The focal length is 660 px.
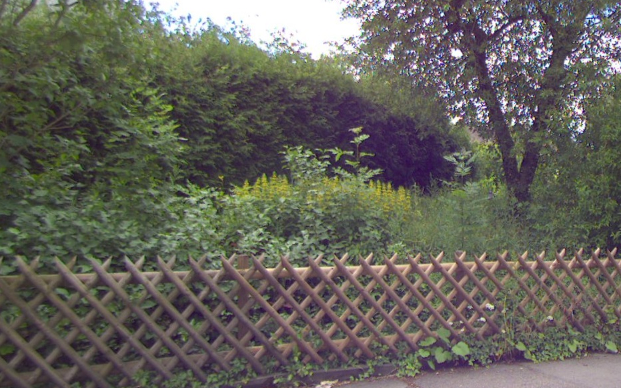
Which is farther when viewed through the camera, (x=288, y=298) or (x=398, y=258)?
(x=398, y=258)

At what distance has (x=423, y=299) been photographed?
6.33 metres

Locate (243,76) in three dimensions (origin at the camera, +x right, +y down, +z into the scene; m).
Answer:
(-0.93, -1.63, 9.86)

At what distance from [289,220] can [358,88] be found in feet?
18.0

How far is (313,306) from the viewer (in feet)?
20.3

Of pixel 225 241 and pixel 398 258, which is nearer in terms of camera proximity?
pixel 398 258

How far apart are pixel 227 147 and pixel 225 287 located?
4094 mm

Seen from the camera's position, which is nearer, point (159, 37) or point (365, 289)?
point (365, 289)

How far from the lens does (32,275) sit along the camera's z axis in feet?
16.1

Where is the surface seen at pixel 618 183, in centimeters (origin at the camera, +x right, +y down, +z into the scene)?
(379, -13, 761)

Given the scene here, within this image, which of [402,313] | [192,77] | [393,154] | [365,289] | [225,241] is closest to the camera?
[402,313]

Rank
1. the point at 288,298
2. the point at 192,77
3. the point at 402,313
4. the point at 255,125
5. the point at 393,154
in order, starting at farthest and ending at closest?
the point at 393,154 > the point at 255,125 > the point at 192,77 > the point at 402,313 > the point at 288,298

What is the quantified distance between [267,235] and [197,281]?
0.91m

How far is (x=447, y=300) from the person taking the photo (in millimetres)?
6044

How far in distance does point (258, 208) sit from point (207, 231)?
0.55 meters

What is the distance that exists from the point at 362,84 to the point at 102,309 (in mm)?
8006

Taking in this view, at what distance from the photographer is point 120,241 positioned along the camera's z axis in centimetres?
602

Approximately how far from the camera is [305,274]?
6289mm

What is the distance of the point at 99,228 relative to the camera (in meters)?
5.90

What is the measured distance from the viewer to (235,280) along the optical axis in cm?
532

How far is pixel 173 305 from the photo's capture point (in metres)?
5.98

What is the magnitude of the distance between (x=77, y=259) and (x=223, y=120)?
412 cm

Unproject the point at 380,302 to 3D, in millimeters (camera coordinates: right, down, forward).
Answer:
(695, 1026, 6441)
